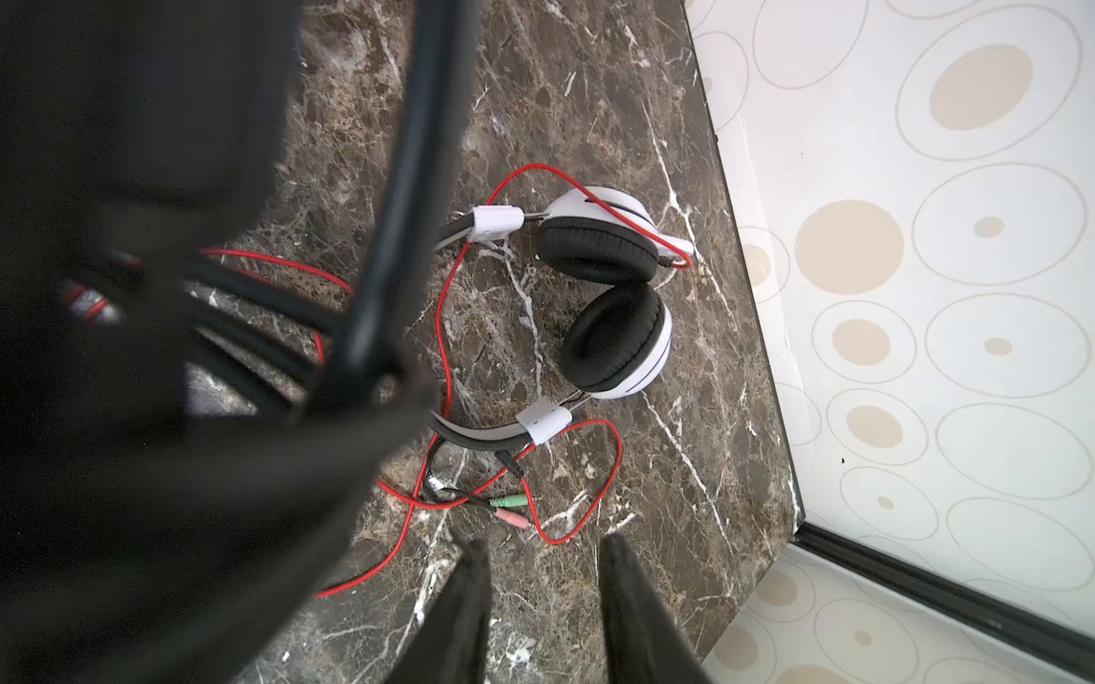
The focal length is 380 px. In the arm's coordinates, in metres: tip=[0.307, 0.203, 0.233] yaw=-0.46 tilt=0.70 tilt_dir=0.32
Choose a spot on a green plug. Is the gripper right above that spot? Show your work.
Green plug: pixel (507, 502)
Going straight down, the gripper lands at: (389, 410)
Gap right in the image ≈ 0.093 m
Gap up in the image ≈ -0.080 m
Image right, in the arm's axes = (cos(yaw), sin(yaw)) = (cos(-0.46), sin(-0.46)) = (0.896, -0.444)
Image up, in the arm's axes = (-sin(yaw), cos(yaw)) = (0.444, 0.896)
Move = gap right × image right + gap up × image up = 0.093 × (0.896, -0.444) + (-0.080) × (0.444, 0.896) = (0.048, -0.113) m
New position = tip + move = (0.307, 0.203) + (0.048, -0.113) = (0.355, 0.090) m
Distance to move = √(0.048² + (-0.113)²) = 0.123 m
Lined up (within 0.02 m)? 0.123 ≥ 0.02, so no
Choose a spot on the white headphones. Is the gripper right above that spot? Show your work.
White headphones: pixel (613, 352)
Going straight down, the gripper lands at: (389, 410)
Gap right in the image ≈ 0.138 m
Gap up in the image ≈ 0.041 m
Image right, in the arm's axes = (cos(yaw), sin(yaw)) = (cos(-0.46), sin(-0.46)) = (0.896, -0.444)
Image up, in the arm's axes = (-sin(yaw), cos(yaw)) = (0.444, 0.896)
Move = gap right × image right + gap up × image up = 0.138 × (0.896, -0.444) + 0.041 × (0.444, 0.896) = (0.142, -0.025) m
New position = tip + move = (0.307, 0.203) + (0.142, -0.025) = (0.449, 0.178) m
Distance to move = √(0.142² + (-0.025)²) = 0.144 m
Lined up (within 0.02 m)? 0.144 ≥ 0.02, so no
